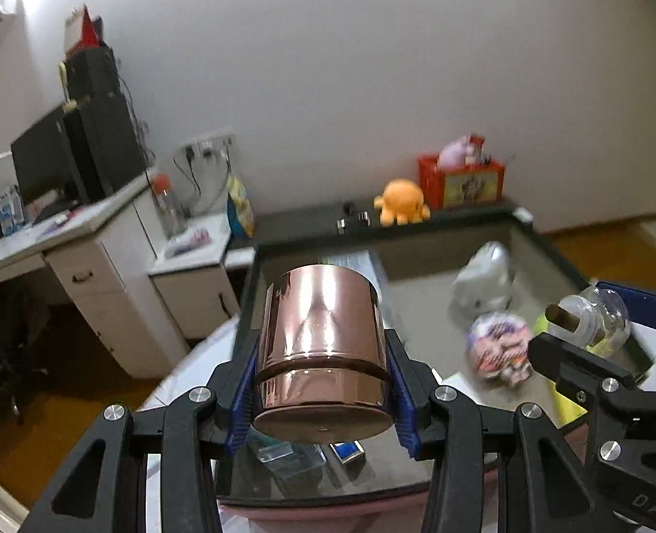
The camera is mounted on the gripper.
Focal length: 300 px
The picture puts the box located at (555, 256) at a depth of 212mm.
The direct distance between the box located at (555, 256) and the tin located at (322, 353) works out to 248mm.
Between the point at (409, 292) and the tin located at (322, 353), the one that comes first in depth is the tin located at (322, 353).
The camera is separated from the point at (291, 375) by 74mm.
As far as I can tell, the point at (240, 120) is 1029mm from the camera.
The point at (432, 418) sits 70mm from the camera.
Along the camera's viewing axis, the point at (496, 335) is 189mm out.
